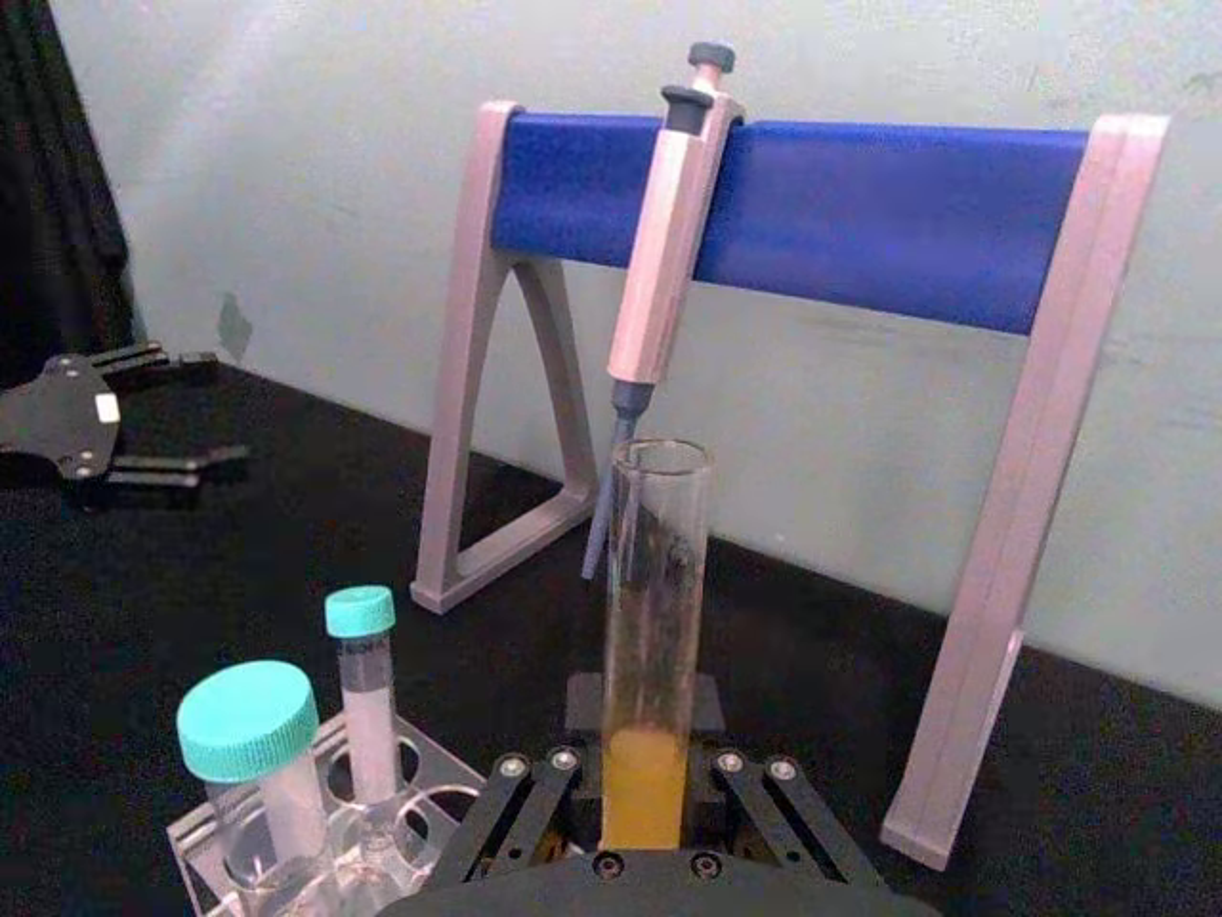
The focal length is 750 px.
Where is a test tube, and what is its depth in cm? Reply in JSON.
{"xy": [659, 511], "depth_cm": 11.7}
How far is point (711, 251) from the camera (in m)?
0.321
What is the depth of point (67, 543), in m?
0.499
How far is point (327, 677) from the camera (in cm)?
39.3
